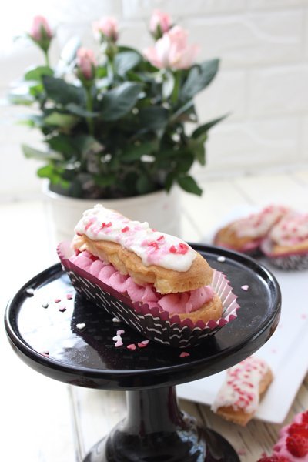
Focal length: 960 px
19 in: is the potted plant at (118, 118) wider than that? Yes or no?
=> No
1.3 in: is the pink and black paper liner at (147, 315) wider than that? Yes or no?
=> Yes
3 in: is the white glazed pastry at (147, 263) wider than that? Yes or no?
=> No
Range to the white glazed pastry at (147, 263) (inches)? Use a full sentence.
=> From the viewpoint of this photo, the white glazed pastry at (147, 263) is 25.5 in away.
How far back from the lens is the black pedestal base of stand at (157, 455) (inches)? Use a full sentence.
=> From the lens, the black pedestal base of stand at (157, 455) is about 29.0 in away.
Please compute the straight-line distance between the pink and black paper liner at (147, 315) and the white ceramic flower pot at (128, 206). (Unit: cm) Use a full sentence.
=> The segment joining the pink and black paper liner at (147, 315) and the white ceramic flower pot at (128, 206) has a length of 37.4 cm.
